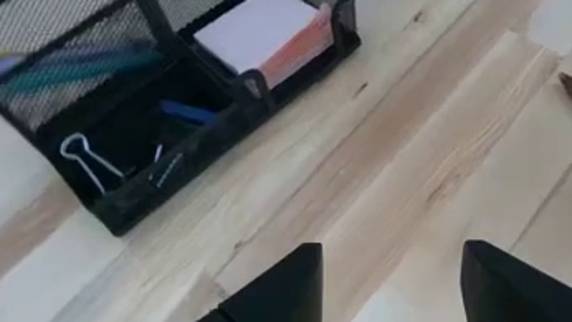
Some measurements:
please estimate depth for the point at (382, 190) Approx. 321 mm.
Given 700 mm, is the point at (283, 23) nearer the camera than that? Yes.
Who's farther from the camera here, the point at (240, 23) or the point at (209, 248)? The point at (240, 23).
